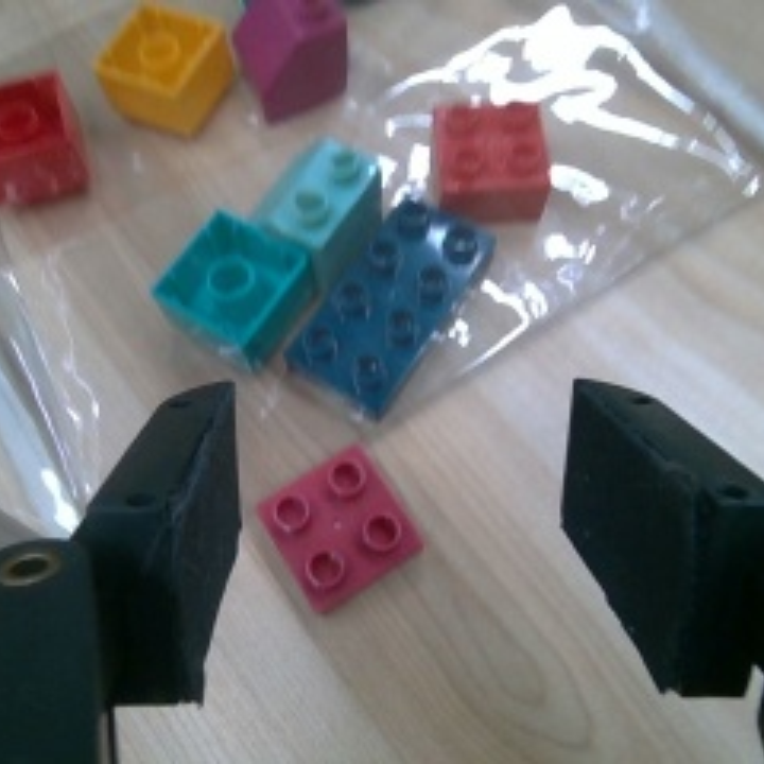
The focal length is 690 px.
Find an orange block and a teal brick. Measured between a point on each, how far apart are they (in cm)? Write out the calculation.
Orange block: pixel (167, 62), depth ≈ 21.8 cm
Teal brick: pixel (230, 291), depth ≈ 19.5 cm
Gap in the image plane ≈ 8.0 cm
Depth gap = 21.8 - 19.5 = 2.3 cm
Total distance = sqrt(gap in the image plane^2 + depth gap^2) = sqrt(8.0^2 + 2.3^2) = 8.3 cm
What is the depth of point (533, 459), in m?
0.18
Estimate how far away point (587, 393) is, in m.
0.10
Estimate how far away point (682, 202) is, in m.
0.21
